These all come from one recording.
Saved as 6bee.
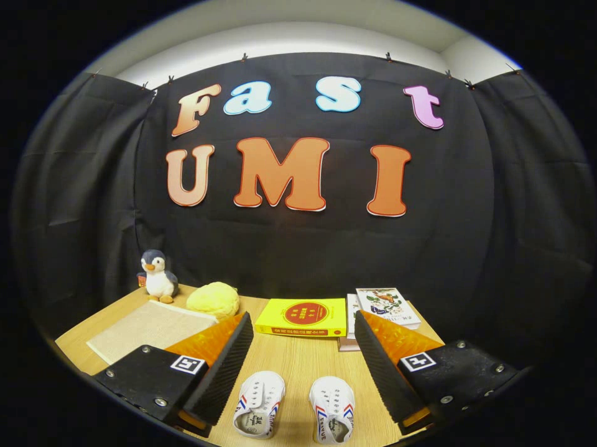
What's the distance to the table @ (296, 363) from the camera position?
Around 37.4 centimeters.
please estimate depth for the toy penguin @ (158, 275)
Around 59.3 centimeters.
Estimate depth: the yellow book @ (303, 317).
Around 50.5 centimeters.
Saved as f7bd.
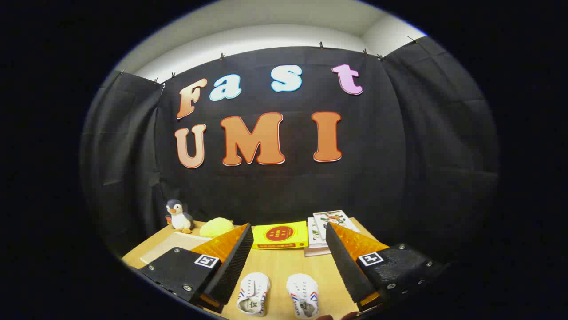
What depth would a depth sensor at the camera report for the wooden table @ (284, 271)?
Around 36.6 centimeters.
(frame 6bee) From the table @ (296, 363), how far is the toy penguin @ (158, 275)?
Around 57.6 centimeters.
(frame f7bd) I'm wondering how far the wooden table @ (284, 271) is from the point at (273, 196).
Around 48.9 centimeters.
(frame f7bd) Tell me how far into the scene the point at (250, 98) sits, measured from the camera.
Around 74.7 centimeters.
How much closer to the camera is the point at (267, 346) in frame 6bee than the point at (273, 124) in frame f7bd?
31.2 centimeters.
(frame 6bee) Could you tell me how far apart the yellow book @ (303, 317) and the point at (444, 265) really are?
Around 63.2 centimeters.
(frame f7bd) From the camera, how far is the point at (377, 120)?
Around 73.5 centimeters.
